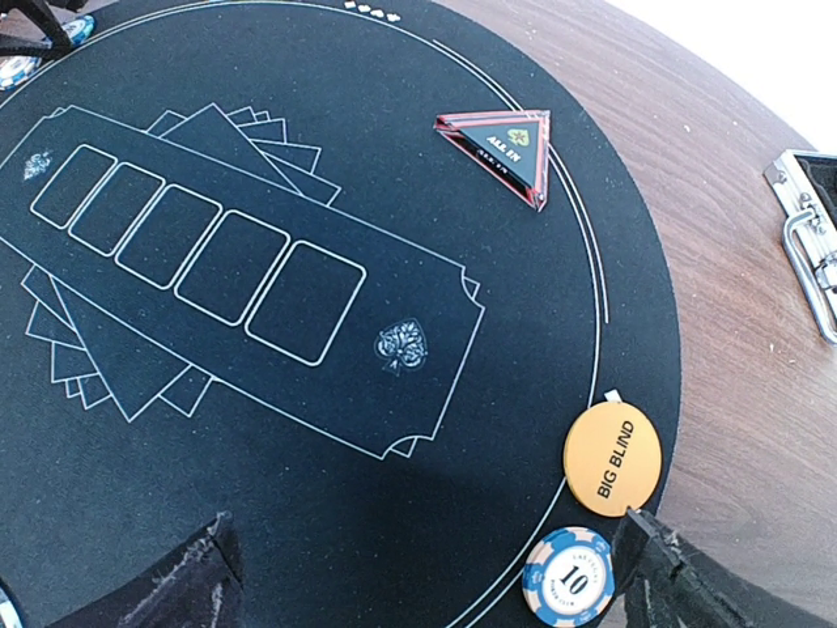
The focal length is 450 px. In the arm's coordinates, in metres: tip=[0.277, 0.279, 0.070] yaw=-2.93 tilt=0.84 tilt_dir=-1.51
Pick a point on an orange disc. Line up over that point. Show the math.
Orange disc: at (614, 458)
Where the gripper would land: (404, 529)
Offset right in the picture ≈ 0.086 m
Offset up in the picture ≈ 0.023 m
Picture right, in the arm's axes = (cos(yaw), sin(yaw)) = (cos(-2.93), sin(-2.93)) = (-0.978, -0.210)
Picture up, in the arm's axes = (-sin(yaw), cos(yaw)) = (0.210, -0.978)
Move = offset right × picture right + offset up × picture up = 0.086 × (-0.978, -0.210) + 0.023 × (0.210, -0.978) = (-0.079, -0.041) m
Goal = tip + move = (0.277, 0.279) + (-0.079, -0.041) = (0.198, 0.238) m
Length of the move = √((-0.079)² + (-0.041)²) = 0.089 m
Lined up to begin with (within 0.02 m)? 0.089 ≥ 0.02, so no
